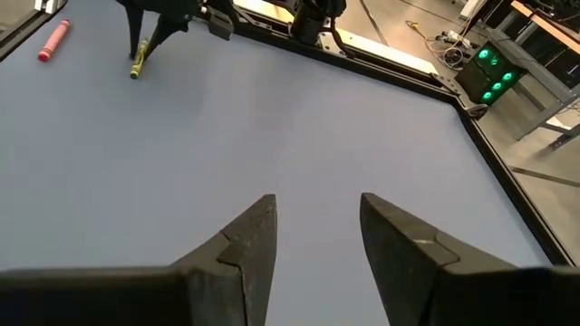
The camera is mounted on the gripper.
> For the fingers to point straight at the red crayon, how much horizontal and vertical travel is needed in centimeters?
28.0 centimeters to the left and 5.3 centimeters up
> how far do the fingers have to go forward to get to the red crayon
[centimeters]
24.7 centimeters
